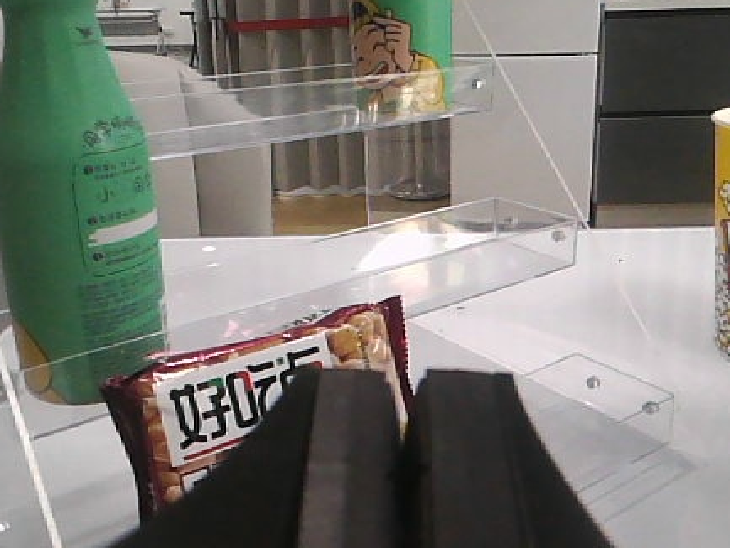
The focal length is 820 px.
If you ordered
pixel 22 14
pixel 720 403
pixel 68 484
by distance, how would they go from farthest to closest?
pixel 720 403, pixel 68 484, pixel 22 14

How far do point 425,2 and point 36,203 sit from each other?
0.272 meters

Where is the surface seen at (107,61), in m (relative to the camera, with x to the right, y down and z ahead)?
(-0.109, -0.090, 0.354)

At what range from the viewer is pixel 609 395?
566mm

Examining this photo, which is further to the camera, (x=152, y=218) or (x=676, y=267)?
(x=676, y=267)

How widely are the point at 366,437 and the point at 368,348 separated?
0.958 feet

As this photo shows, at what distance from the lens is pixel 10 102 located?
1.116ft

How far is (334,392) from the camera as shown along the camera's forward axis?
10.7 centimetres

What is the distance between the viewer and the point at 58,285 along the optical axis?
1.161ft

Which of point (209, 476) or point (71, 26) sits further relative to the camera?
point (71, 26)

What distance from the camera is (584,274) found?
0.799 m

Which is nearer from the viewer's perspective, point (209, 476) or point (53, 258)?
point (209, 476)

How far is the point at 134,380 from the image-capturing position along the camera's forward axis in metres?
0.337

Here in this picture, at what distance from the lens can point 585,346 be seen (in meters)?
0.646

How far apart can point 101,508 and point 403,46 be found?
1.058 feet

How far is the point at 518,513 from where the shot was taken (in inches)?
3.26

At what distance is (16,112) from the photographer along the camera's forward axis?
0.339 m

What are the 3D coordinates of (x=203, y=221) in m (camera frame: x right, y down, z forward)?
(-0.323, -0.105, 1.671)

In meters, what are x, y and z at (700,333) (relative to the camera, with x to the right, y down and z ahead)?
(0.270, 0.048, 0.659)

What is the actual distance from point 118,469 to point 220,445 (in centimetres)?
19.3

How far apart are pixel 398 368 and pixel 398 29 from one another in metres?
0.224

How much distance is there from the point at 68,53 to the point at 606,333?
47.5cm

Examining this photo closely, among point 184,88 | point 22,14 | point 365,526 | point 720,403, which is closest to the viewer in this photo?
point 365,526
